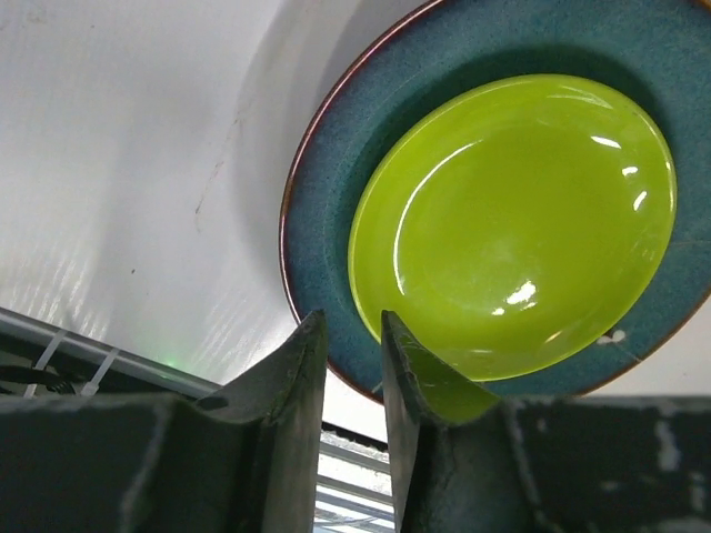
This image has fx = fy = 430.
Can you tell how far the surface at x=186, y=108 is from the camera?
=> Approximately 17.8 centimetres
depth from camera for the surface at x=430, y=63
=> Approximately 15.8 centimetres
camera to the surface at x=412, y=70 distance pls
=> Approximately 15.8 centimetres
